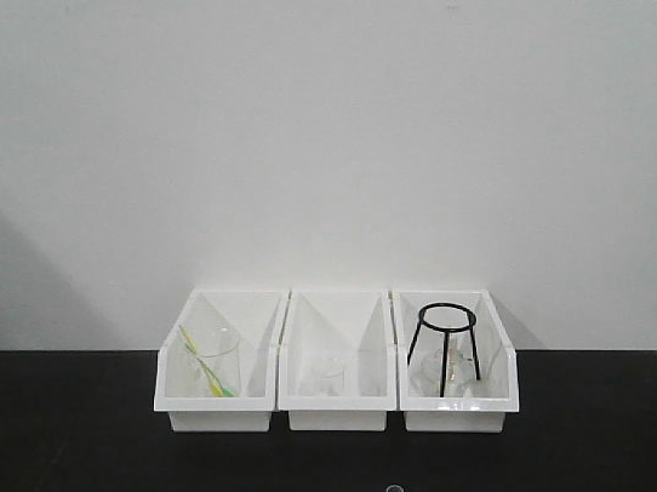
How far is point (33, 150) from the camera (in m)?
0.867
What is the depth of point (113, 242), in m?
0.932
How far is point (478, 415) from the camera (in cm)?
78.6
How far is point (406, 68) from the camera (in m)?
0.820
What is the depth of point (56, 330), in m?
0.992
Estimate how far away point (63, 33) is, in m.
0.803
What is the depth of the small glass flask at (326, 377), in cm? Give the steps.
Real span ≈ 5.7 cm
Opposite edges: (308, 377), (344, 377)
Apparent span = 344 − 308 = 36 px
Focal length ≈ 600 px
Distance from the camera = focal length × real span ÷ apparent span = 600 × 5.7 ÷ 36 = 95.0 cm
